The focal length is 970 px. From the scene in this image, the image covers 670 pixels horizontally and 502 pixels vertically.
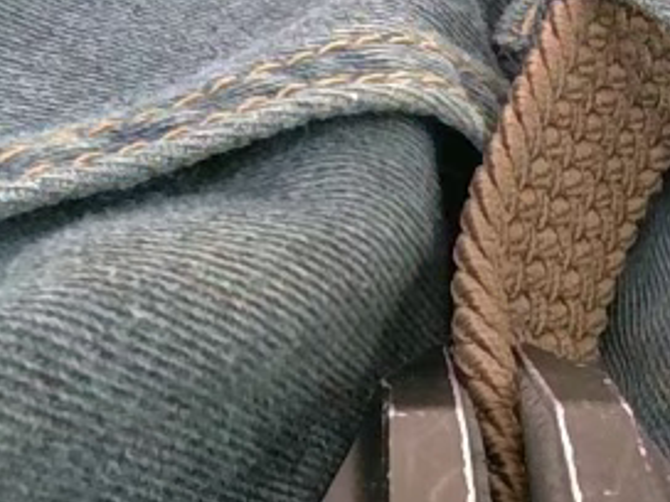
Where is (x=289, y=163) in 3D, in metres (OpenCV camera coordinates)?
(-0.004, -0.008, 0.098)

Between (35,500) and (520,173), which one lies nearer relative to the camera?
(35,500)

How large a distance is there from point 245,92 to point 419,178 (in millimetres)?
20

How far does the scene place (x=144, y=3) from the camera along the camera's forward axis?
0.384ft

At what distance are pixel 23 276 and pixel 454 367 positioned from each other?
0.119 feet

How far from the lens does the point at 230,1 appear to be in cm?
12.6

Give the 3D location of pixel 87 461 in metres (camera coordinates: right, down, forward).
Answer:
(-0.018, 0.015, 0.070)

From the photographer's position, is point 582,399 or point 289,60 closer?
point 582,399

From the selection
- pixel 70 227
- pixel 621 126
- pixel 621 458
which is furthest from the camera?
pixel 621 126

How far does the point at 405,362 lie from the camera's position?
0.089m

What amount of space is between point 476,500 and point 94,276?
3.4 cm

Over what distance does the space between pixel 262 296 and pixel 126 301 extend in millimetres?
12

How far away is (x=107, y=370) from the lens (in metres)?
0.072

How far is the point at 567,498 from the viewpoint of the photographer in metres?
0.065

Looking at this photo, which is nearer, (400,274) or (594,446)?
(594,446)

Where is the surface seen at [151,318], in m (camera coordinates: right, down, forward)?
(-0.014, 0.005, 0.075)

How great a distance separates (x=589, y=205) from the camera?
0.105 meters

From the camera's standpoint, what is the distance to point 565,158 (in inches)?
4.04

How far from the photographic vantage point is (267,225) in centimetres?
8.9

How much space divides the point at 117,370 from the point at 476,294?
0.034 metres

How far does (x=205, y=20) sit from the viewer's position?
4.74 inches

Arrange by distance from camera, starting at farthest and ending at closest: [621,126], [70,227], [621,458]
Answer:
[621,126]
[70,227]
[621,458]
